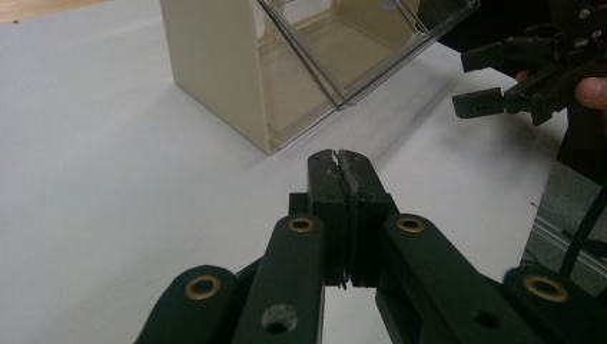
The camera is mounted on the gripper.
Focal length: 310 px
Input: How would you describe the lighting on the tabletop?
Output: Soft and somewhat dim, with faint shadows
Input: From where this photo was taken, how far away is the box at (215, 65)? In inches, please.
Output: 9.4 inches
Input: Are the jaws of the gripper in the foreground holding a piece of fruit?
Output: No, the jaws are closed together with no fruit between them.
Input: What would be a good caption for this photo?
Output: A black robotic gripper points toward a beige bin with a clear front on a white table.
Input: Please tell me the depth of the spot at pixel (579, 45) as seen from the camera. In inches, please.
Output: 9.5 inches
